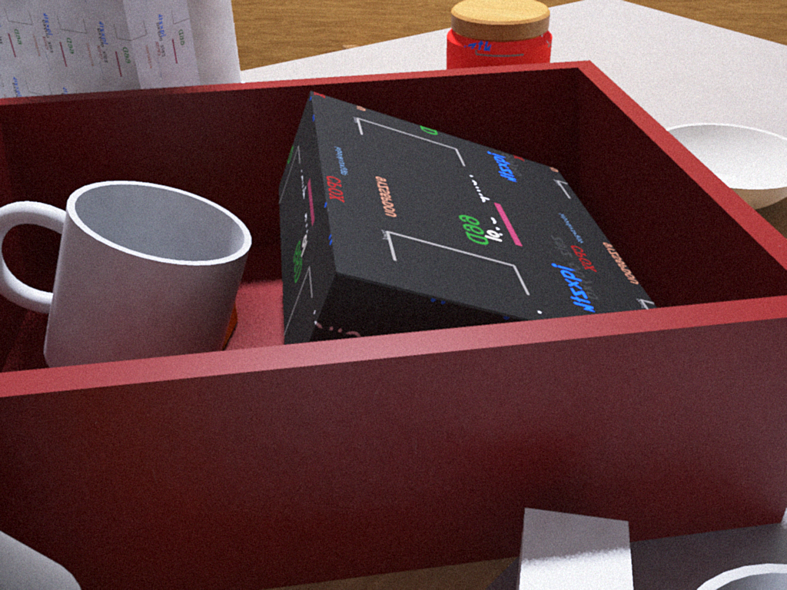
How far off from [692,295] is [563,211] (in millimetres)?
94

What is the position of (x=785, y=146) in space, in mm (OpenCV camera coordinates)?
(312, -118, 627)

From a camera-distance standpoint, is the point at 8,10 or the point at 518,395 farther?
the point at 8,10

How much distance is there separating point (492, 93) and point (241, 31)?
2757 millimetres

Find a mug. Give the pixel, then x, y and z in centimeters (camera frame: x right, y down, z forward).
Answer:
(127, 285), at (-11.4, -0.4, 33.7)

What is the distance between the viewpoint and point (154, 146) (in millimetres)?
518

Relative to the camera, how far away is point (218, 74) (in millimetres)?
696

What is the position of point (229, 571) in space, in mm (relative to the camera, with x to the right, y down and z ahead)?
(-68, 115, 328)

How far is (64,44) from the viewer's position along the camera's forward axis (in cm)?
55.0

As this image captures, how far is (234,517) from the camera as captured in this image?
310 millimetres

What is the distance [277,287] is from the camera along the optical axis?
52.5 centimetres

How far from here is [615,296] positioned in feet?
1.261

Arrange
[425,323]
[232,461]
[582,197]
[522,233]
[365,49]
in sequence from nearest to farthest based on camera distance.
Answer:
1. [232,461]
2. [425,323]
3. [522,233]
4. [582,197]
5. [365,49]

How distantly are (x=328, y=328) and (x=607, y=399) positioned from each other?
11.3 cm

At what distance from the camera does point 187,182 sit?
0.535 m

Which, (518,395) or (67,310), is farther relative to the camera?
(67,310)

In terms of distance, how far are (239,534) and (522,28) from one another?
410 mm

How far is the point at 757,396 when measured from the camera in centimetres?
31.2
